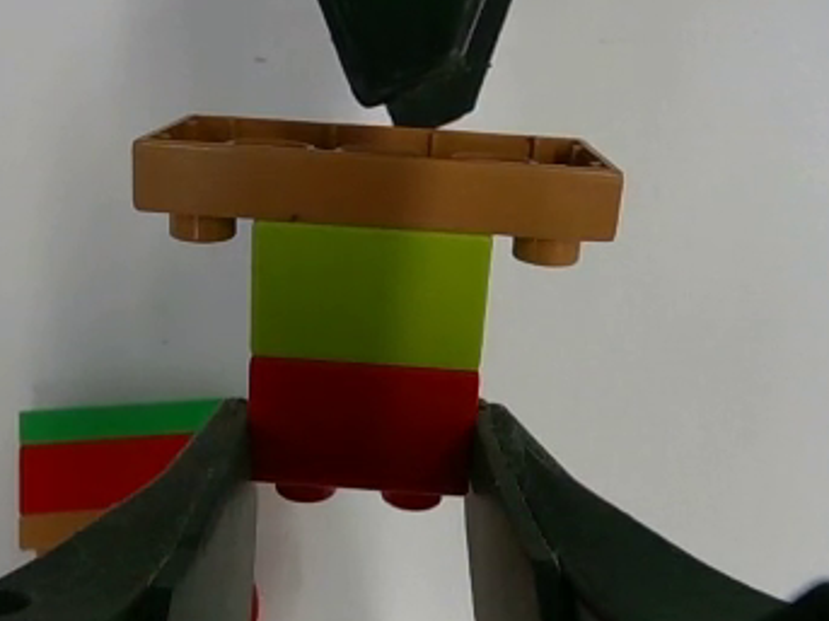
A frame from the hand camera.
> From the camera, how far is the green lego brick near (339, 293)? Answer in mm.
130 mm.
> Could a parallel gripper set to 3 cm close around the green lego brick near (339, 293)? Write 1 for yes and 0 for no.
1
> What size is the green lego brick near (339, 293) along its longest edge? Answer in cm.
3.2 cm.
